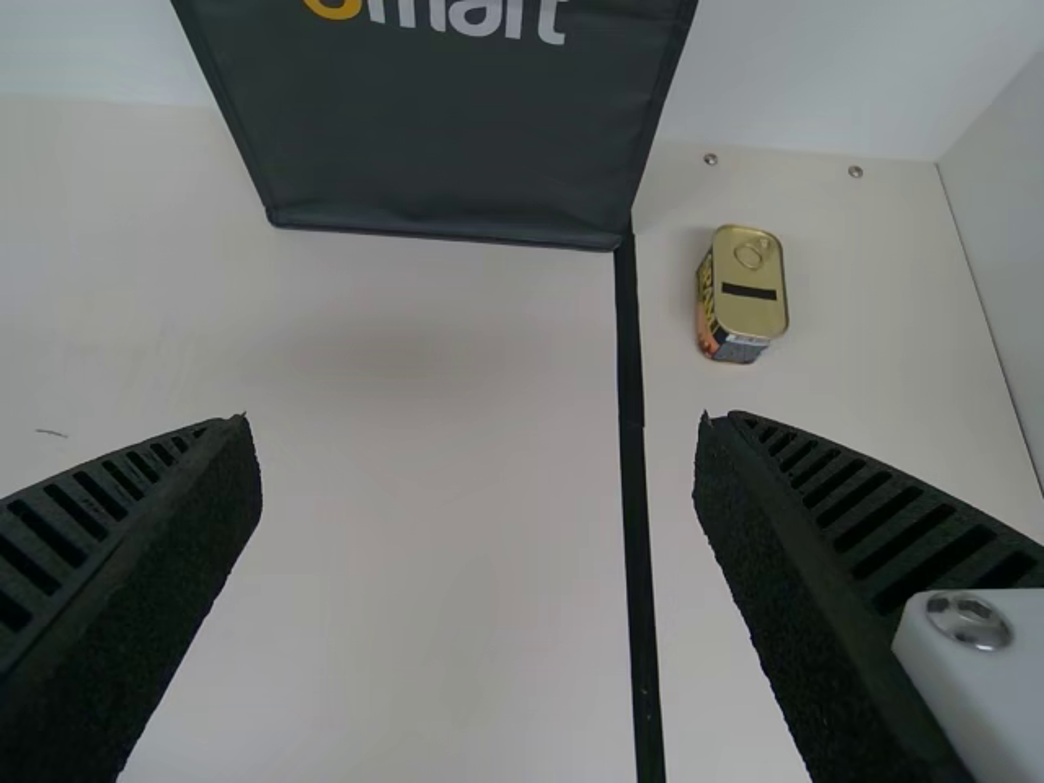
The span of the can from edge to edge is 6.5 cm.
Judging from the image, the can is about 10.8 cm long.
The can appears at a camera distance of 47.9 cm.
